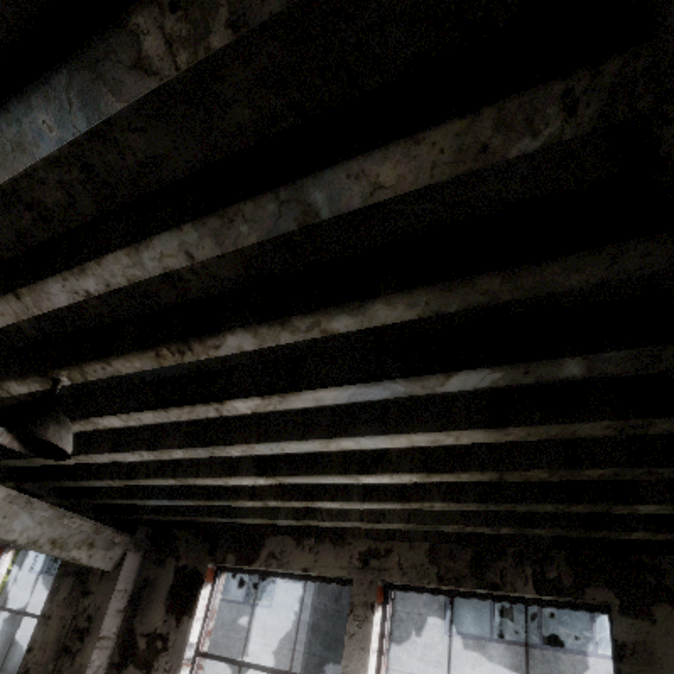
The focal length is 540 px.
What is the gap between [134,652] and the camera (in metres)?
5.38

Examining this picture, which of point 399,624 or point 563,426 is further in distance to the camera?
point 399,624

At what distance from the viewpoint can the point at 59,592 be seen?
643cm

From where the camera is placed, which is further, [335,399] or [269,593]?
[269,593]

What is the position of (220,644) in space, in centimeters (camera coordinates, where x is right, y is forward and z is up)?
(-362, 1627, -947)

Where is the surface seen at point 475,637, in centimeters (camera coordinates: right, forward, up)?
(328, 1307, -723)

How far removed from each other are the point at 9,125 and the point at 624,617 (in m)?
4.25

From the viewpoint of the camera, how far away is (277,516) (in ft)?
15.6

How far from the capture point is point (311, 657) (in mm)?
15147

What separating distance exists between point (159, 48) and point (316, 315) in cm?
100

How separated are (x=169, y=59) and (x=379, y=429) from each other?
2019mm

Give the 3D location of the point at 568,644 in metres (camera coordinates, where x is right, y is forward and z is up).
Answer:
(10.72, 25.68, -14.38)

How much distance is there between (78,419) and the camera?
3.36 metres

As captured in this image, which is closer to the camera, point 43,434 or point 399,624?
point 43,434

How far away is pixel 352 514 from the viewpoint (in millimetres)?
4380

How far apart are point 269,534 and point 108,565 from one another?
1949mm

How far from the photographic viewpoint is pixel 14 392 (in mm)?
3136

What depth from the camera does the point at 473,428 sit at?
2.53m

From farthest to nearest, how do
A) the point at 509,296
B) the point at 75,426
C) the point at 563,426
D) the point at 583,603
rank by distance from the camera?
the point at 583,603
the point at 75,426
the point at 563,426
the point at 509,296

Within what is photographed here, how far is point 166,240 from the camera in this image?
5.64 ft

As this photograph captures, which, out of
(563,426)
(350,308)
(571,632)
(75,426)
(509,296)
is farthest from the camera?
(571,632)

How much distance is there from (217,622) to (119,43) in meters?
18.6

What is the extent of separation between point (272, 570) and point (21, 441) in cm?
310
